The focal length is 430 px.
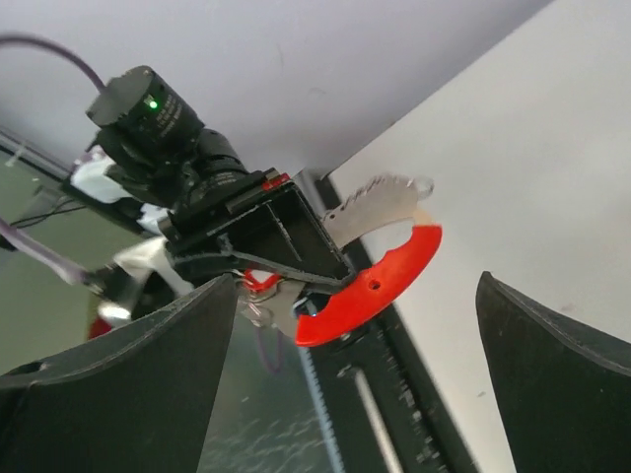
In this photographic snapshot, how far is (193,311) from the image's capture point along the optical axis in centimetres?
11.4

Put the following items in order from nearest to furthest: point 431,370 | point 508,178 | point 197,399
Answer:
point 197,399
point 431,370
point 508,178

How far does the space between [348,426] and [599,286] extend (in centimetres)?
34.9

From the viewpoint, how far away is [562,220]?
19.99 inches

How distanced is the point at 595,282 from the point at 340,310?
360 mm

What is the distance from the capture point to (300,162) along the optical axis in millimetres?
876

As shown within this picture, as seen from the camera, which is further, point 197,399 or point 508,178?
point 508,178

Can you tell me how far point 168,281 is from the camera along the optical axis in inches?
12.76

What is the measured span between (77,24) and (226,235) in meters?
0.528

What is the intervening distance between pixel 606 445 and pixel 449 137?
0.683 meters

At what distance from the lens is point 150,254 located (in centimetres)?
30.7

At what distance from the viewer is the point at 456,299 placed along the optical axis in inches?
21.45

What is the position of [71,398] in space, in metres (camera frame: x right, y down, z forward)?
(-0.037, 0.025, 0.068)

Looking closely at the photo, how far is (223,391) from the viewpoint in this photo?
709 millimetres

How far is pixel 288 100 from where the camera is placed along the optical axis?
78.0cm

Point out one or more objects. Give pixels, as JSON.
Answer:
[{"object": "red band", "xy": [377, 286]}]

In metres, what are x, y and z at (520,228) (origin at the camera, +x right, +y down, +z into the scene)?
(0.272, -0.011, 0.539)

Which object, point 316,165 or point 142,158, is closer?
point 142,158
